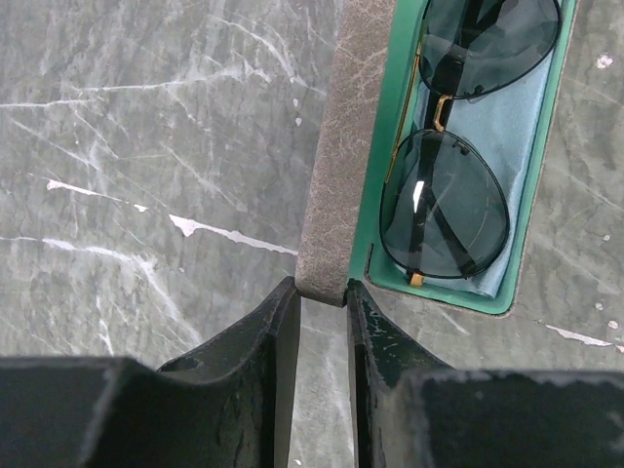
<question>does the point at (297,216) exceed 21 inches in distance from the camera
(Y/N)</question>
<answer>N</answer>
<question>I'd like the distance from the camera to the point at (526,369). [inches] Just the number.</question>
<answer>7</answer>
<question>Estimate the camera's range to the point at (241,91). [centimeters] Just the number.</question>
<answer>25</answer>
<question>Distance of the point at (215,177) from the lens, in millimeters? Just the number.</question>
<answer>250</answer>
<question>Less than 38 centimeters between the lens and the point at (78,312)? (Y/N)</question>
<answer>Y</answer>
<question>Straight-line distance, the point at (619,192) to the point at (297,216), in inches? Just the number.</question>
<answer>6</answer>
